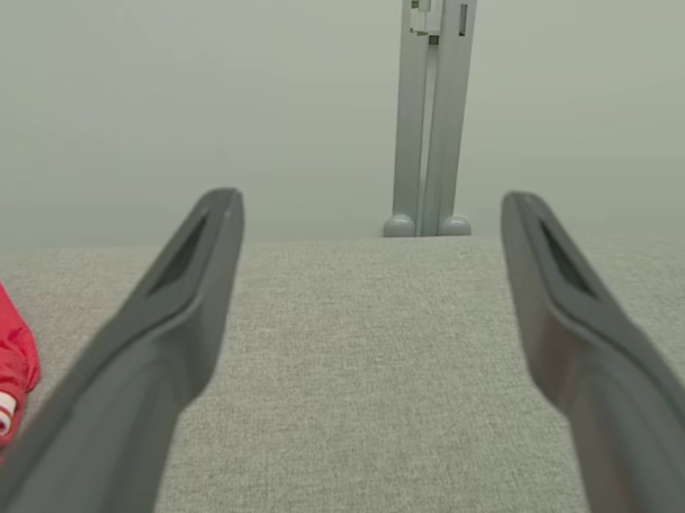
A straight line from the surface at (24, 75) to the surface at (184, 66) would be 171 millimeters long.
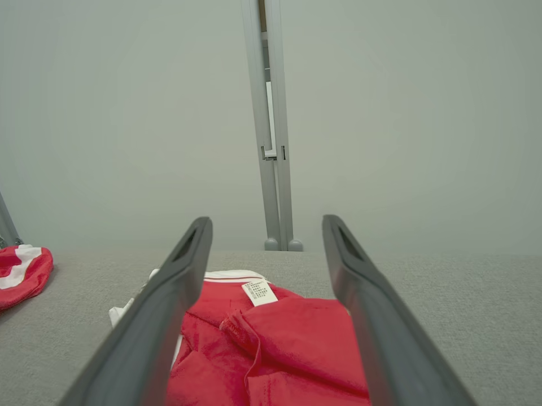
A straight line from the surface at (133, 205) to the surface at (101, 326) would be 583 millimeters long.
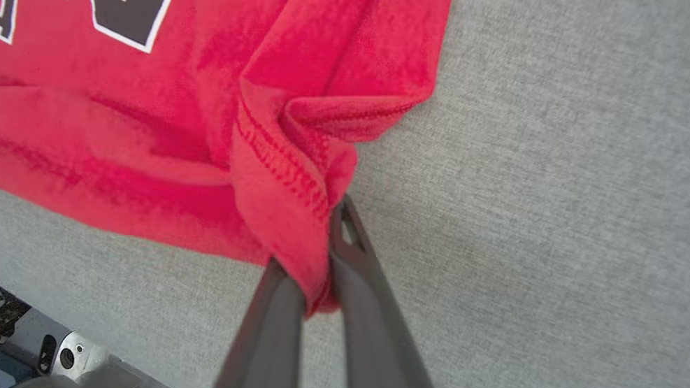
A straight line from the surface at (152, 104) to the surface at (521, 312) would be 173 millimeters long.
